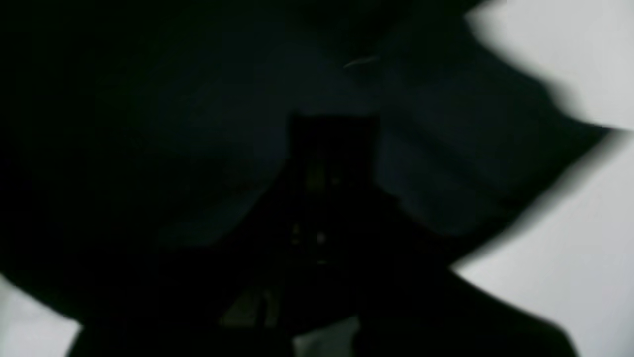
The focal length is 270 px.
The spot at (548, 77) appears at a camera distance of 17.4 cm.
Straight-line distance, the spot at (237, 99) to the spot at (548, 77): 19.5 cm.
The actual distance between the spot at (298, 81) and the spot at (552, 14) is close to 16.8 cm.
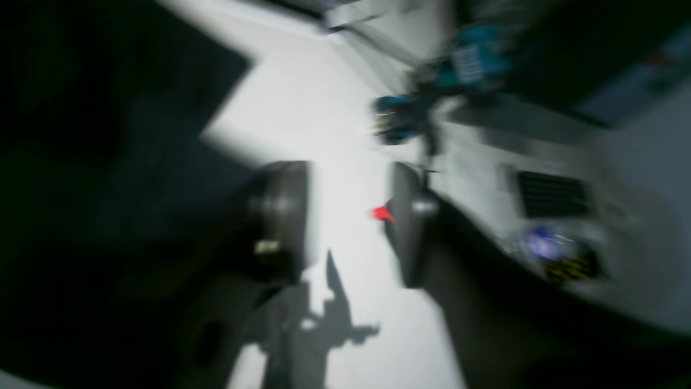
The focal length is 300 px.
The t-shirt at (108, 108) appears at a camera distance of 30.4 cm.
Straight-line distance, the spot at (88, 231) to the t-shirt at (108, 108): 13.0 cm.
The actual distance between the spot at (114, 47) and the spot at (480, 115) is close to 67.5 cm.
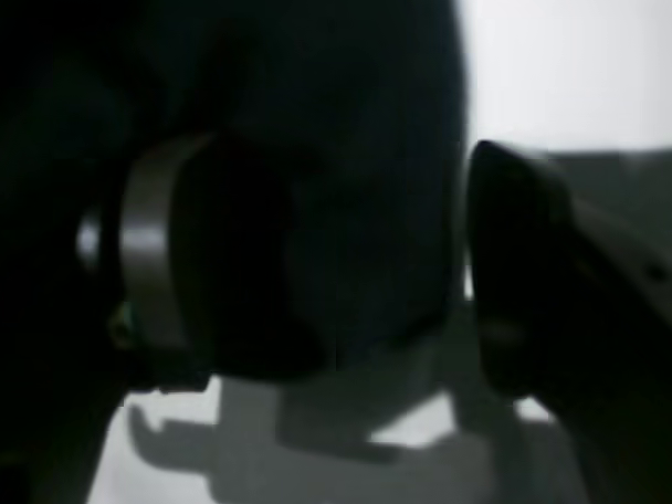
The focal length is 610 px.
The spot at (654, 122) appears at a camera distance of 12.0 cm.
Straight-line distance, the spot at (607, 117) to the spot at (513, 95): 1.9 cm.
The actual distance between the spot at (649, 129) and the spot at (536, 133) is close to 2.2 cm.
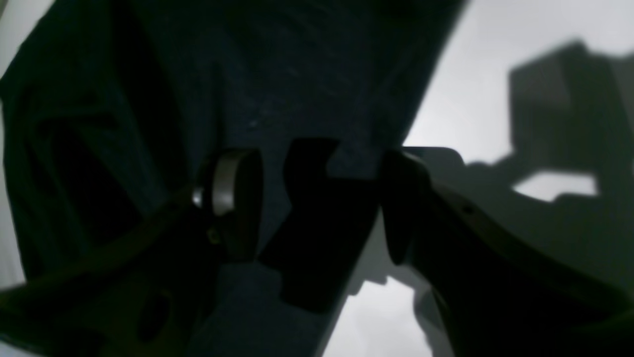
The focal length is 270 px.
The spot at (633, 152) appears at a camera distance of 8.9 cm.
